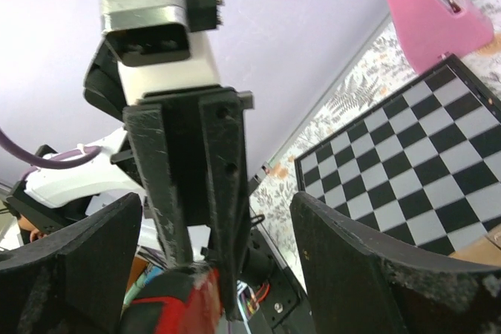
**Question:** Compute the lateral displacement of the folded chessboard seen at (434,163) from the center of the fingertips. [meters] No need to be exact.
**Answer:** 0.29 m right

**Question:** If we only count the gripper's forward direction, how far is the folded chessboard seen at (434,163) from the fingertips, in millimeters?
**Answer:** 185 mm

